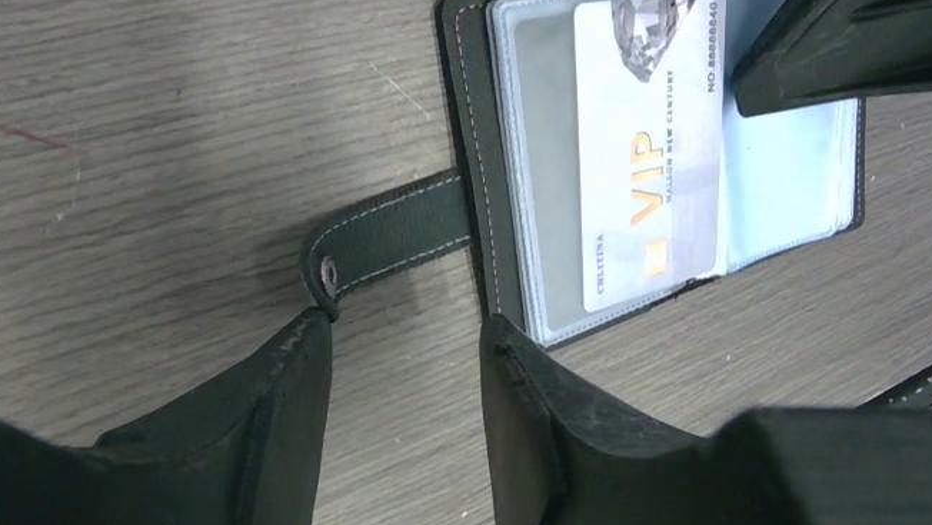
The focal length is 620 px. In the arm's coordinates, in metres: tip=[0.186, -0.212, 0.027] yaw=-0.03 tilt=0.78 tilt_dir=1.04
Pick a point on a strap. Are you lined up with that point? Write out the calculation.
Strap: pixel (402, 226)
Where the gripper would land if it went straight down: (378, 305)
Error right in the image: about 0.005 m
Error up in the image: about 0.021 m
Image right, in the arm's axes = (cos(yaw), sin(yaw)) = (cos(-0.03), sin(-0.03)) = (1.000, -0.030)
Image up, in the arm's axes = (-sin(yaw), cos(yaw)) = (0.030, 1.000)
Move = error right * image right + error up * image up = 0.005 * (1.000, -0.030) + 0.021 * (0.030, 1.000) = (0.006, 0.021) m
Target = tip + move = (0.186, -0.212) + (0.006, 0.021) = (0.192, -0.191) m
Distance to move = sqrt(0.006^2 + 0.021^2) = 0.022 m
Lined up (within 0.02 m)? 0.022 >= 0.02, so no
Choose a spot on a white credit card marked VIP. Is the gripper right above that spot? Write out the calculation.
White credit card marked VIP: pixel (646, 37)
Where the gripper would land if it went straight down: (378, 305)
Error right in the image: about 0.073 m
Error up in the image: about 0.070 m
Image right, in the arm's axes = (cos(yaw), sin(yaw)) = (cos(-0.03), sin(-0.03)) = (1.000, -0.030)
Image up, in the arm's axes = (-sin(yaw), cos(yaw)) = (0.030, 1.000)
Move = error right * image right + error up * image up = 0.073 * (1.000, -0.030) + 0.070 * (0.030, 1.000) = (0.075, 0.068) m
Target = tip + move = (0.186, -0.212) + (0.075, 0.068) = (0.261, -0.144) m
Distance to move = sqrt(0.075^2 + 0.068^2) = 0.101 m
Lined up (within 0.02 m)? 0.101 >= 0.02, so no
